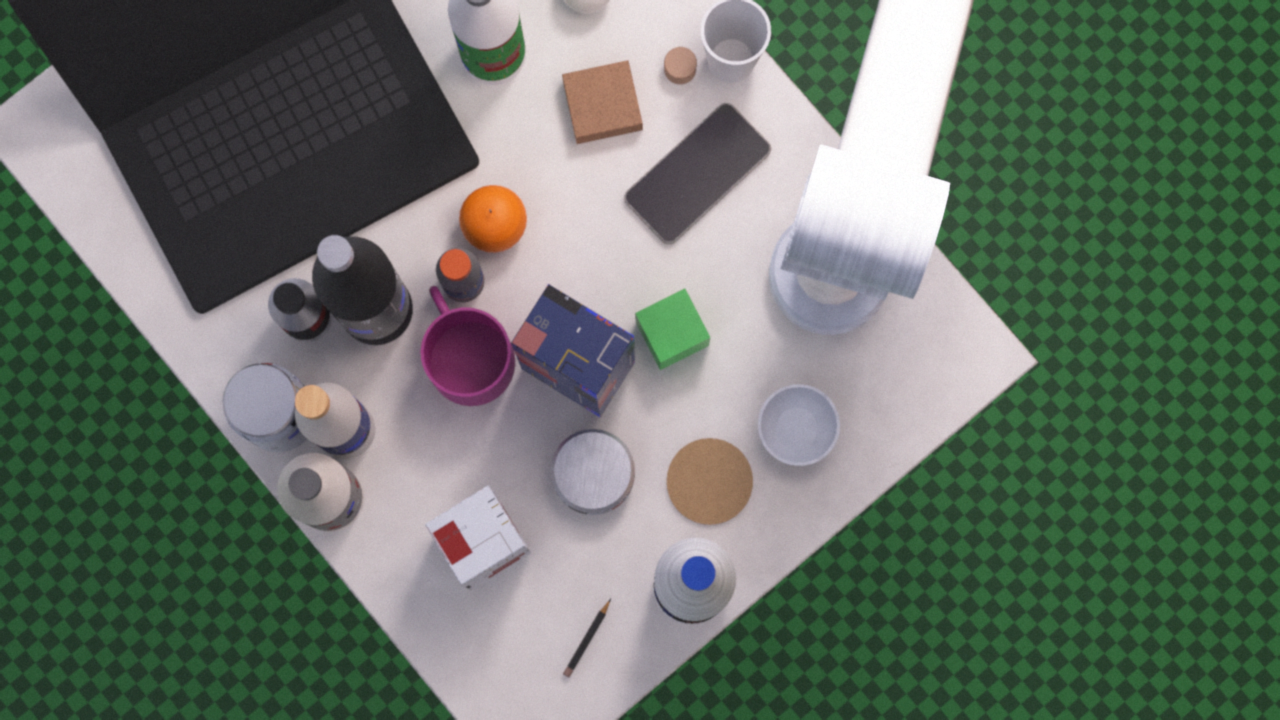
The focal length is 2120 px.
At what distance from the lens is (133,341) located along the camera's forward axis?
118.95 inches

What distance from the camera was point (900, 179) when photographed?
1.61 meters

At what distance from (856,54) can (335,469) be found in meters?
1.32

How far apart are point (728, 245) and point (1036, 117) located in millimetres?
1017

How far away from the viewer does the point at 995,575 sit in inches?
116.94

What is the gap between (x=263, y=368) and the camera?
2.06 metres

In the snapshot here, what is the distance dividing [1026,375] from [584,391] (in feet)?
3.78

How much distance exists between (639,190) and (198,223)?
0.46m

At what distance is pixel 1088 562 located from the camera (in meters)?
2.97

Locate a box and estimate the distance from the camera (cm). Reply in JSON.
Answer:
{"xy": [602, 102], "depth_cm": 219.5}

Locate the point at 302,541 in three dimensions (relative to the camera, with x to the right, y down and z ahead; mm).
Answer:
(-474, 255, 2979)

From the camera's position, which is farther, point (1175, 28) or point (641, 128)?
point (1175, 28)

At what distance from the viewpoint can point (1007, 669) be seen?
295.1 centimetres

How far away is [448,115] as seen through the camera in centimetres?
221.0

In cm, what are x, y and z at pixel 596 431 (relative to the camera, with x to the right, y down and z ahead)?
(-4.4, 7.2, 214.0)

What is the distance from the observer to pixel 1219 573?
9.744 feet

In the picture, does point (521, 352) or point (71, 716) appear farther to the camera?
point (71, 716)

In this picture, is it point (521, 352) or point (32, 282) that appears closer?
point (521, 352)
